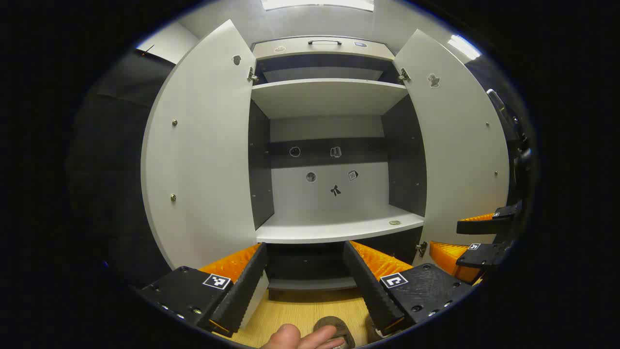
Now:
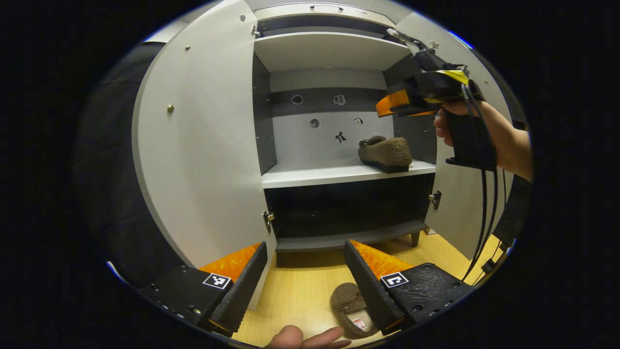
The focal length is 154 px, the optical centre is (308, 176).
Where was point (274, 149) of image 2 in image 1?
[272, 201]
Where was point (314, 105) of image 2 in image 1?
[311, 158]
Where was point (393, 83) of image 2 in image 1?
[390, 129]
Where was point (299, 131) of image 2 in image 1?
[296, 184]
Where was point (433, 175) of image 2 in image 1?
[420, 229]
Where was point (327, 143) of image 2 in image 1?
[322, 196]
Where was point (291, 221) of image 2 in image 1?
[283, 267]
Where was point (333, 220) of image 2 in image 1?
[322, 269]
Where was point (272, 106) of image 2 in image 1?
[271, 157]
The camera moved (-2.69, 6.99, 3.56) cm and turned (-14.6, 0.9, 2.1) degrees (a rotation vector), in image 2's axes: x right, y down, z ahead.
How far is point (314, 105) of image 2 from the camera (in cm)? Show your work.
Match in image 1: (311, 158)
Lens distortion: too large to triangulate
Estimated depth ≈ 52.4 cm
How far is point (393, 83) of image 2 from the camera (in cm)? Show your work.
Match in image 1: (390, 129)
Lens distortion: too large to triangulate
Estimated depth ≈ 43.9 cm
